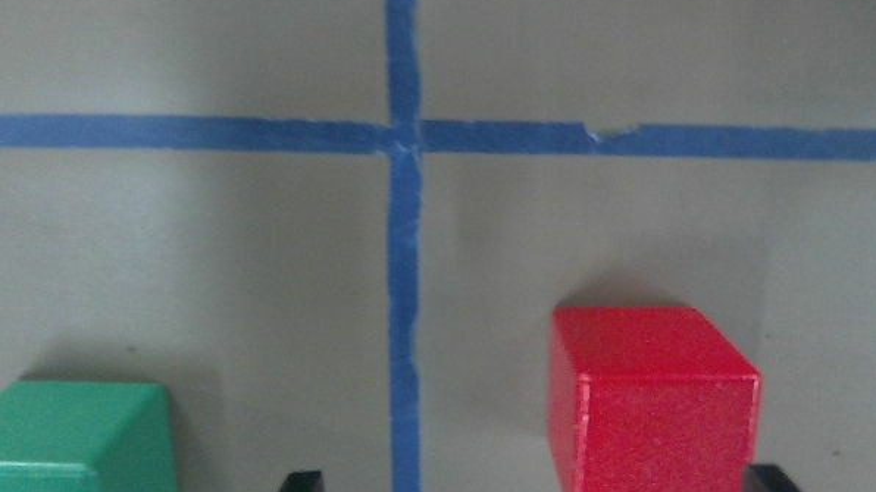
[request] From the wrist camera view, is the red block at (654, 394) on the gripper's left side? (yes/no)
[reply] no
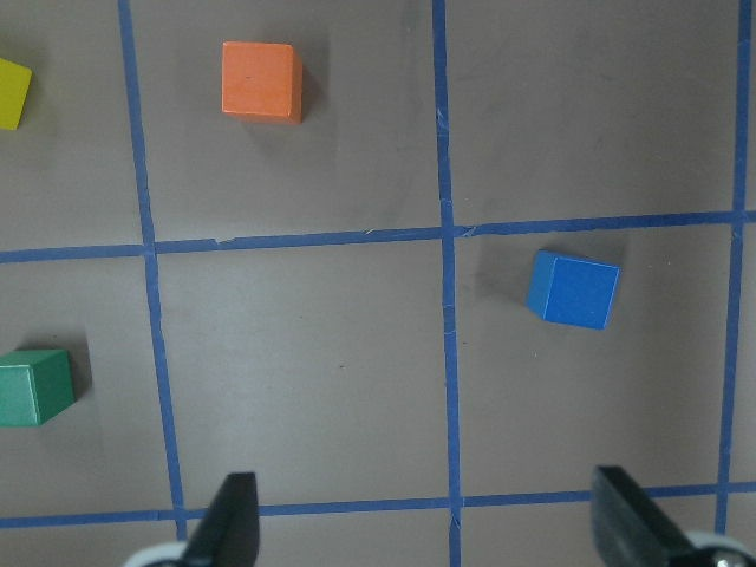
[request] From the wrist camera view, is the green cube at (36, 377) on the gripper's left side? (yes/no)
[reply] yes
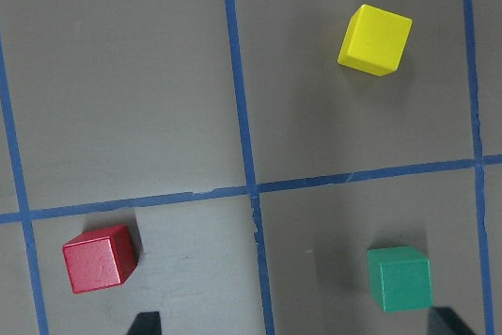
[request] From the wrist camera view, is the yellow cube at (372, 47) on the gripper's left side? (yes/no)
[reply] no
